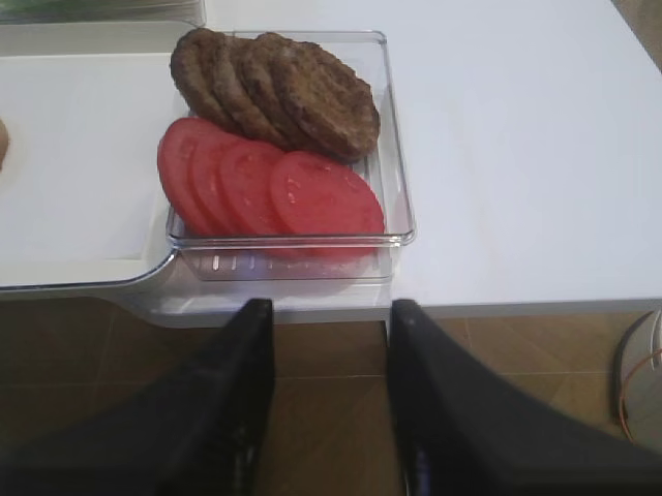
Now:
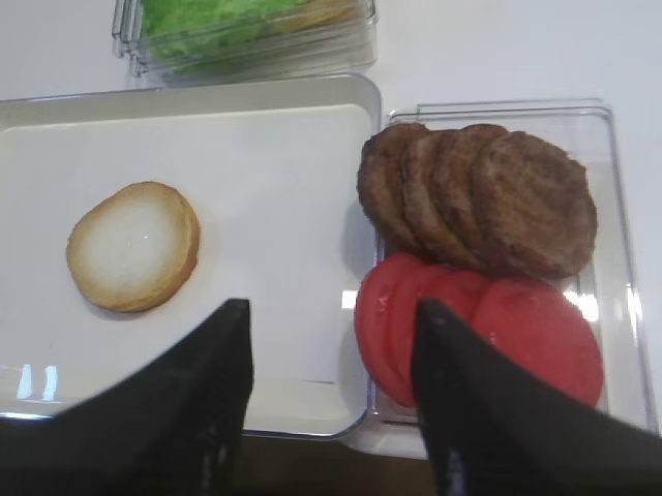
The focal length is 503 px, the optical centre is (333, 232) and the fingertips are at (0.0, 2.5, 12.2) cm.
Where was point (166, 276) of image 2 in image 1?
out of view
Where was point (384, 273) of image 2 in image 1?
[187, 128]
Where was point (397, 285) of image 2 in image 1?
[201, 139]
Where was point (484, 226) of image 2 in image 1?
[282, 95]
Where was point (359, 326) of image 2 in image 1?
[161, 160]
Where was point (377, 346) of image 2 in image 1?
[178, 178]
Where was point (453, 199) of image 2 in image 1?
[255, 72]
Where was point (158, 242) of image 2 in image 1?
out of view
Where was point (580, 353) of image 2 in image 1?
[366, 213]
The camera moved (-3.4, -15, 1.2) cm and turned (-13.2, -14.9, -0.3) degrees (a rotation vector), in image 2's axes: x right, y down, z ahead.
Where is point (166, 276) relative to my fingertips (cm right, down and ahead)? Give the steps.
In image 1: out of view, so can't triangulate
Depth ≈ 34.2 cm
Right of the camera = (x − centre x) × depth ÷ focal length = (166 − 333) × 34.2 ÷ 503 = -11.4 cm
Down from the camera = (y − centre y) × depth ÷ focal length = (276 − 232) × 34.2 ÷ 503 = 3.0 cm
Offset = (right, down, depth) − fingertips = (-11.4, 3.0, 34.2) − (0.0, 2.5, 12.2) = (-11.4, 0.5, 22.0) cm
Between the fingers? no
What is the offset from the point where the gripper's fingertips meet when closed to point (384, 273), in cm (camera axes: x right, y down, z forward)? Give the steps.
In image 1: (187, 128)
Lens distortion: small
With the camera's turn undone = (187, 128) rotated by (13.2, 14.9, 0.3) degrees = (317, 5)
Disparity in y = 5 − 273 = -268 px
Pixels from centre = 5 − 232 = -227 px
Depth = (focal length × move down − pixels from centre × move ahead) ÷ disparity = (503 × (-15) − (-227) × 1.2) ÷ (-268) = (-7545 − (-272.4)) ÷ (-268) = -7272.6 ÷ (-268) = 27.1 cm
Right of the camera = (x − centre x) × depth ÷ focal length = (384 − 333) × 27.1 ÷ 503 = 2.7 cm
Down from the camera = (y − centre y) × depth ÷ focal length = (273 − 232) × 27.1 ÷ 503 = 2.2 cm
Offset = (right, down, depth) − fingertips = (2.7, 2.2, 27.1) − (0.0, 2.5, 12.2) = (2.7, -0.3, 14.9) cm
Between the fingers? no
